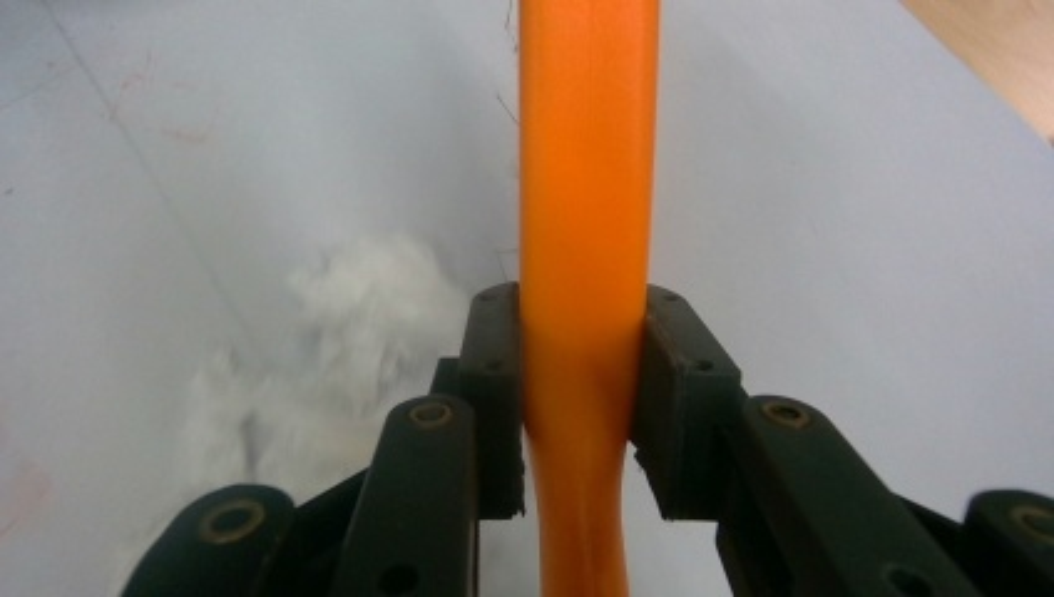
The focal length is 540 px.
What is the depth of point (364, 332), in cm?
20.1
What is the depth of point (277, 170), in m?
0.217
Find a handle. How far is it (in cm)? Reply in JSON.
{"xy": [585, 249], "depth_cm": 8.6}
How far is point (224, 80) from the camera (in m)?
0.226
